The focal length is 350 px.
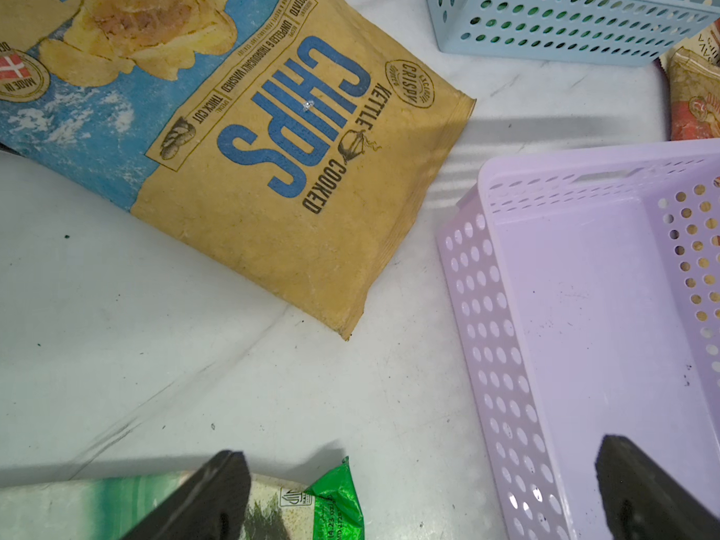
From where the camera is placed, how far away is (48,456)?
19.1cm

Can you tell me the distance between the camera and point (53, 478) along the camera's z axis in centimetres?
19.0

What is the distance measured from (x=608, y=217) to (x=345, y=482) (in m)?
0.30

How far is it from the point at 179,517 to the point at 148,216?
164 mm

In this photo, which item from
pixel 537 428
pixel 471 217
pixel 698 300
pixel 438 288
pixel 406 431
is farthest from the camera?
pixel 698 300

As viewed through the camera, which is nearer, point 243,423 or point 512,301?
point 512,301

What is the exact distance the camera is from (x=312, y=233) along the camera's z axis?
8.58 inches

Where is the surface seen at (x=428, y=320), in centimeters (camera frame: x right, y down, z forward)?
(5.0, 3.4, 24.7)

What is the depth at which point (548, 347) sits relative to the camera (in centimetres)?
25.7

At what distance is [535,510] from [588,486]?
9.1 cm

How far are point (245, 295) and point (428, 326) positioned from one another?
0.12 m

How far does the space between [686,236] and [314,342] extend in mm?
325

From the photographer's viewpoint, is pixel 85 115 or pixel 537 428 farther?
pixel 85 115

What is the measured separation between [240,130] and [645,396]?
14.02 inches

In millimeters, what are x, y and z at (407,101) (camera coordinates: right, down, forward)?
(37, -116, 255)

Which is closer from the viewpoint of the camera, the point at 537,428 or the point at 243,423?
the point at 537,428

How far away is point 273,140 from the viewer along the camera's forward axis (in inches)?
8.81

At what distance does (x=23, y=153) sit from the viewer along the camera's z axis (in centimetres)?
19.5

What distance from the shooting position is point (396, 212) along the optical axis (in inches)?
9.32

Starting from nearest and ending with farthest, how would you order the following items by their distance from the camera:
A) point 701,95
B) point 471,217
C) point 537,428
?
1. point 537,428
2. point 471,217
3. point 701,95

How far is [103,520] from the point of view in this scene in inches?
7.34

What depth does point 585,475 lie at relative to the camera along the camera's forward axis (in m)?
0.24

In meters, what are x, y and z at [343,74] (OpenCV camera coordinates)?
(-0.010, -0.128, 0.246)
